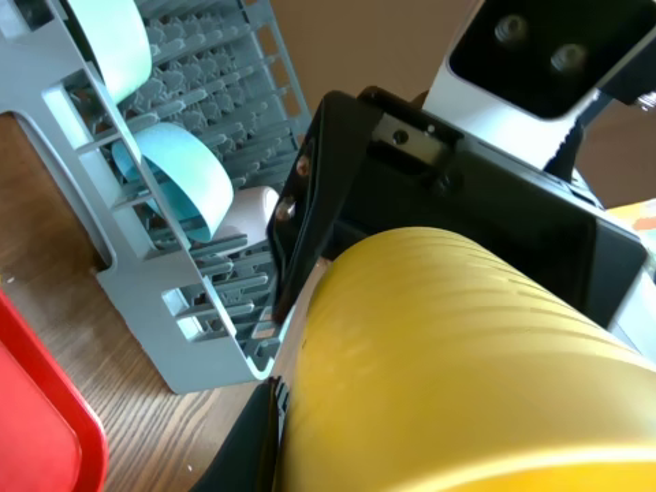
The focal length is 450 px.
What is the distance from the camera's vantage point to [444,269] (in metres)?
0.083

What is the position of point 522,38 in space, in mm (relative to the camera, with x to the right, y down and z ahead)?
(57, -61, 135)

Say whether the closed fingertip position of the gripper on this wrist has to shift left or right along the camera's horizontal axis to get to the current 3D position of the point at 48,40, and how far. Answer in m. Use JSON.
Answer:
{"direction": "left", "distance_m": 0.185}

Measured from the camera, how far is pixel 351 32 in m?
0.753

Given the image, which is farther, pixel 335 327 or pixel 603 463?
pixel 335 327

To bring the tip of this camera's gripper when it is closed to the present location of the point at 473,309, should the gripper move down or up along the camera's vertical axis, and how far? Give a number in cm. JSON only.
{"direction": "up", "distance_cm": 2.5}

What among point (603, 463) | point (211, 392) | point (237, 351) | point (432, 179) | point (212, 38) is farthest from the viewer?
point (212, 38)

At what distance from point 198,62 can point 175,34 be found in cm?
4.8

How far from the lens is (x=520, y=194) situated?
0.517 ft

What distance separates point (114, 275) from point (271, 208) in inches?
7.16

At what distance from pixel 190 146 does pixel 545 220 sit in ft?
0.912

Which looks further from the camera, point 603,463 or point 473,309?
point 473,309

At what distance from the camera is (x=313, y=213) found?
124 millimetres

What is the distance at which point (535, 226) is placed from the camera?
0.530ft

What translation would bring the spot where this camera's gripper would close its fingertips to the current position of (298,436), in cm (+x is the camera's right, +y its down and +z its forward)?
(0.5, -0.7, -3.1)

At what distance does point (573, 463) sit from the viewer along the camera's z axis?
43 millimetres

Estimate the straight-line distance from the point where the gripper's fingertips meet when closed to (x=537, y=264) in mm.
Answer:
112

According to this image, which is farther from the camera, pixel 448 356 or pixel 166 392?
pixel 166 392

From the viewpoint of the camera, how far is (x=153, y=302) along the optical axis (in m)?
0.393

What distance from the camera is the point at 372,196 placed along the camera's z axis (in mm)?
170

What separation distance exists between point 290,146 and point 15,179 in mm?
471

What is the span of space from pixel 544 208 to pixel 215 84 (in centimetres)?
55.8

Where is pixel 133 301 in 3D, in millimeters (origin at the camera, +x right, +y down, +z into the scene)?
(-181, 51, 396)

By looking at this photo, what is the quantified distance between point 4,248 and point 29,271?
0.025m

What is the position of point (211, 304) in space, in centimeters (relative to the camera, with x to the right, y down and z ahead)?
(-10.6, 5.2, 39.1)

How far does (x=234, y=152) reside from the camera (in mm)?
633

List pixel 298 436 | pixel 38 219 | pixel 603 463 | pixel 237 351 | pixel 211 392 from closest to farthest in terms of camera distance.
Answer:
pixel 603 463 < pixel 298 436 < pixel 38 219 < pixel 237 351 < pixel 211 392
